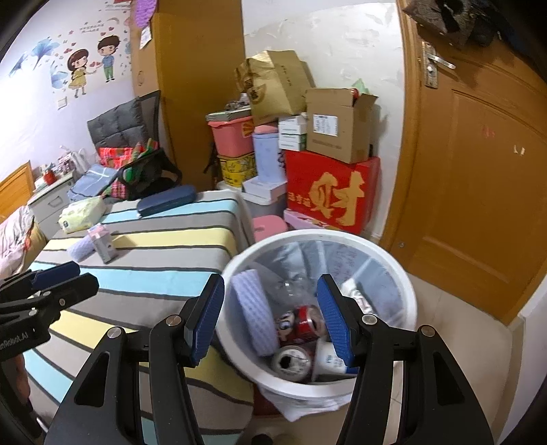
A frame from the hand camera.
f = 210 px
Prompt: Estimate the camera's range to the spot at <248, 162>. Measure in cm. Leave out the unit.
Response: 107.7

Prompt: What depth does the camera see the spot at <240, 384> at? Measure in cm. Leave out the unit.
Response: 25.5

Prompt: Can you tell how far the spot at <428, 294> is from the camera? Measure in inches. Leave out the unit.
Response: 27.4

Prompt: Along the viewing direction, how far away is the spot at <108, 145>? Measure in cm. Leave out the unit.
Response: 76.4

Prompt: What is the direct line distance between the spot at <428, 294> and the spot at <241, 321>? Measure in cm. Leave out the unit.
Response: 89.6

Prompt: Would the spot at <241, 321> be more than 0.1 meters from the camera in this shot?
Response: yep

